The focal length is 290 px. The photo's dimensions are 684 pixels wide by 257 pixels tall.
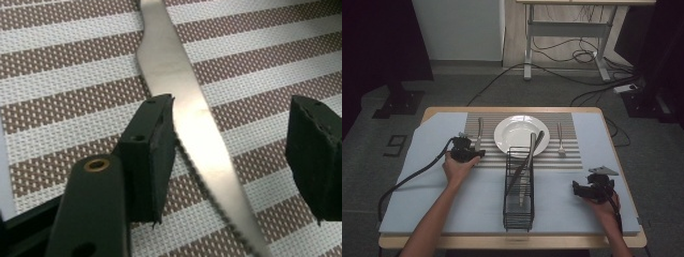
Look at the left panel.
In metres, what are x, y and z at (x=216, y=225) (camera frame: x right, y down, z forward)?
(0.017, 0.035, 0.102)

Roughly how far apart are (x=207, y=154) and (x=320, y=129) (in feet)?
0.154

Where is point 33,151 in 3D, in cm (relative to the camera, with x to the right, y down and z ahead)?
(-4.8, 0.8, 10.9)

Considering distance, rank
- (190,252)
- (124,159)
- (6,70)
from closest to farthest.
(124,159) < (190,252) < (6,70)

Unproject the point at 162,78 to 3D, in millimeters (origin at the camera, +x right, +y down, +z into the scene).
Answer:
(-3, -21, 123)

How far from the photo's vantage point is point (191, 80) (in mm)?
123

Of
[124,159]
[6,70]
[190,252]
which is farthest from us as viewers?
[6,70]

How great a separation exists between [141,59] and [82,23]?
0.105 ft

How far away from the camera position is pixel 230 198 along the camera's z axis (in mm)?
105

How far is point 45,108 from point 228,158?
7.2 centimetres

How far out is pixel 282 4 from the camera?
0.147m

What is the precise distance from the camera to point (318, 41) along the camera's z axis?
13.9cm

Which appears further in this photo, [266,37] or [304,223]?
[266,37]

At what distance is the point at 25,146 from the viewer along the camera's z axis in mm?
109

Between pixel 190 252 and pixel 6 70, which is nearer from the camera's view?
pixel 190 252

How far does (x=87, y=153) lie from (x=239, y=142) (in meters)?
0.059

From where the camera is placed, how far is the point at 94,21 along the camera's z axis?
0.434 ft

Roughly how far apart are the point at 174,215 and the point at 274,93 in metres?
0.069

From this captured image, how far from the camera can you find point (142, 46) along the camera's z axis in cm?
12.7

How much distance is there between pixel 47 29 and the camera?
0.129m

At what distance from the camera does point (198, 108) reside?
11.8cm

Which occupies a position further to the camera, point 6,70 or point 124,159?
point 6,70

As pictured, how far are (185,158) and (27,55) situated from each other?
0.076 m
